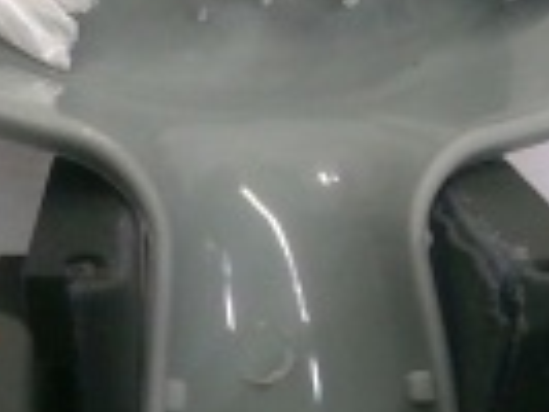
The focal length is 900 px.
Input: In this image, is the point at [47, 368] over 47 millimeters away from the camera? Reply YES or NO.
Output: YES.
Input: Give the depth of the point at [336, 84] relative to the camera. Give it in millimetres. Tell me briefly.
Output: It's roughly 111 millimeters from the lens.
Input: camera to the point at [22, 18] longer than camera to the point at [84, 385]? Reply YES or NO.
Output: YES.
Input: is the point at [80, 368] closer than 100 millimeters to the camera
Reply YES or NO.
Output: YES.
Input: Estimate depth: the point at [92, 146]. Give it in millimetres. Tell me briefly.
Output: 90 millimeters from the camera.
